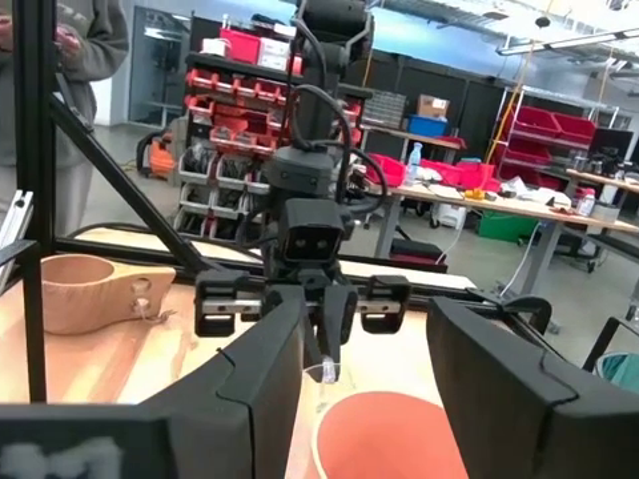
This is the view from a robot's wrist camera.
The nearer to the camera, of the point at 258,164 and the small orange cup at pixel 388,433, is the small orange cup at pixel 388,433.
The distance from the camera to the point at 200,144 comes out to 7.1 feet.
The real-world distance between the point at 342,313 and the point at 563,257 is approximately 15.2 feet.
